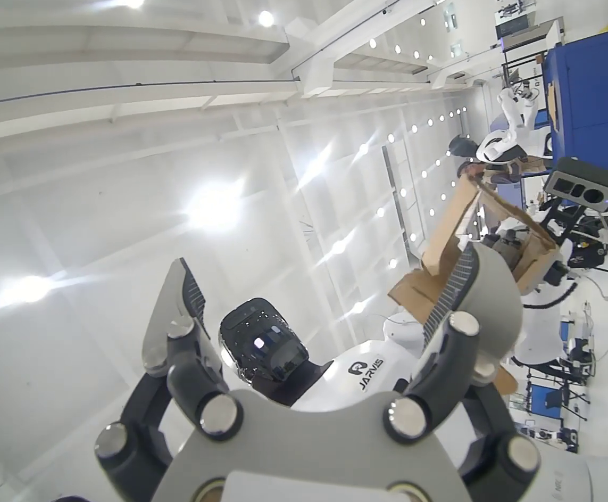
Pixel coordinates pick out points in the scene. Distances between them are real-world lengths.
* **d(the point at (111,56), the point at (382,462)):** 3.94 m
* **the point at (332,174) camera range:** 4.66 m
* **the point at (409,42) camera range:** 5.31 m
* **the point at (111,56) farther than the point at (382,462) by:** 2.52 m
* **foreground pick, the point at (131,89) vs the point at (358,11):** the point at (131,89)
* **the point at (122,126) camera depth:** 2.92 m
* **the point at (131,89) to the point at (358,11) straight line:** 3.20 m
